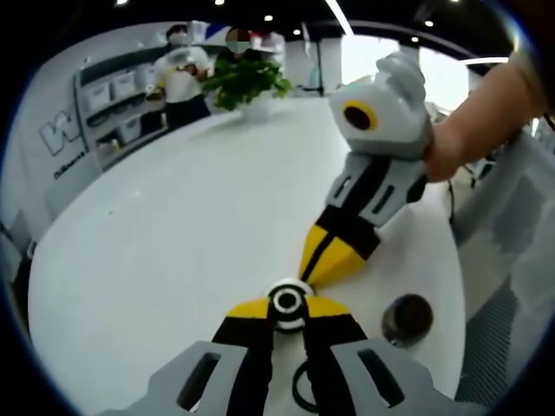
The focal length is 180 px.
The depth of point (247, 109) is 65.7 centimeters.
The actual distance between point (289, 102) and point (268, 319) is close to 138.0 centimeters.
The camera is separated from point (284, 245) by 18.7 centimeters.
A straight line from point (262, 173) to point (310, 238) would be 19.1 centimeters long.
